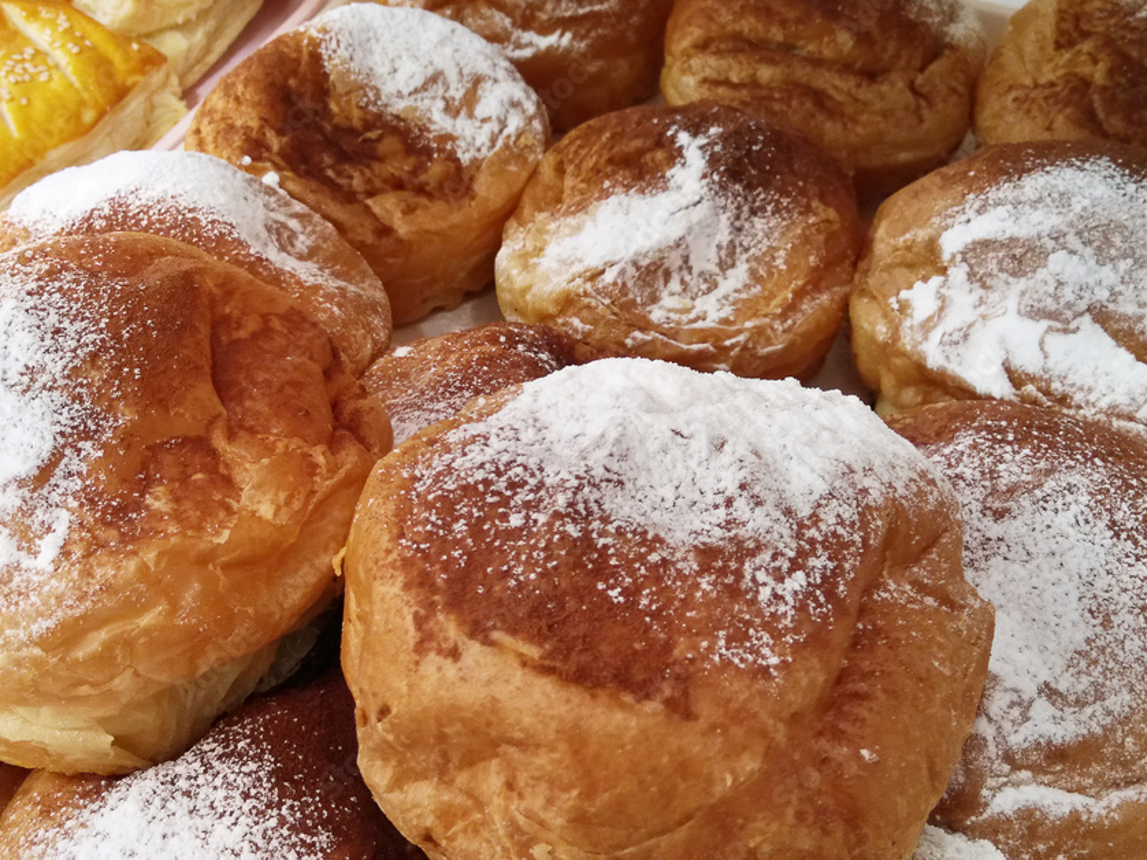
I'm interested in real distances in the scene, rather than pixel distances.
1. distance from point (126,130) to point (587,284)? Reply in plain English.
About 197 mm apart.
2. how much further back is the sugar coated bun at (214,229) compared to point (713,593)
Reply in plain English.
by 102 mm
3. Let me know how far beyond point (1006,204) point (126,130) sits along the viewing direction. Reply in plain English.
About 124 mm.
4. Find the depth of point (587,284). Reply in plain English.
It's about 383 mm away.
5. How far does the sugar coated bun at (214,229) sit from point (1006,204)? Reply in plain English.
Close to 193 mm.
